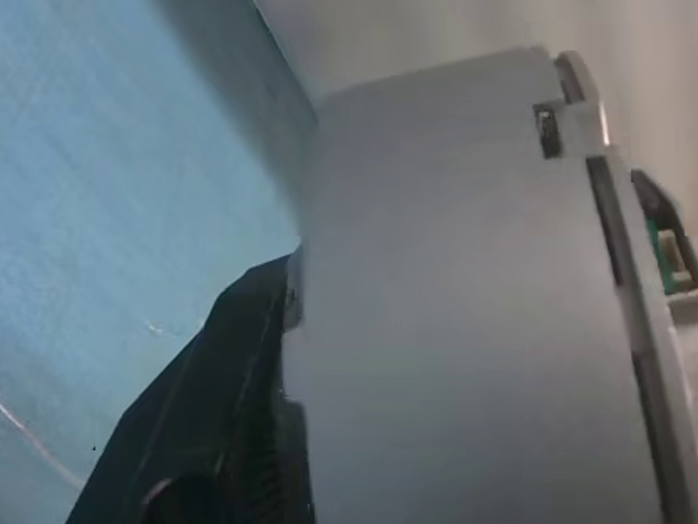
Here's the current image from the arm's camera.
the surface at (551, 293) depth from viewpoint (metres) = 0.064
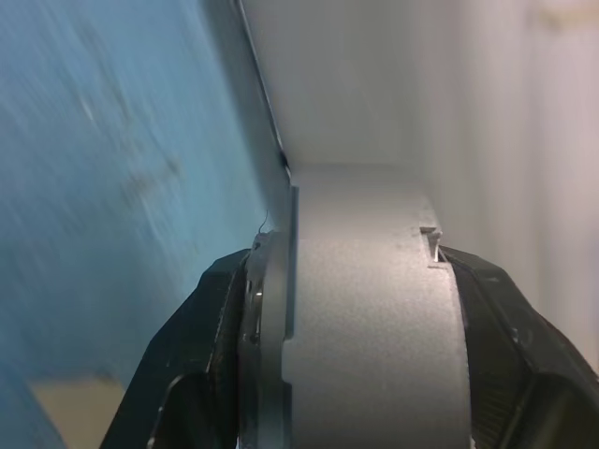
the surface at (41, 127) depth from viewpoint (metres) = 0.130
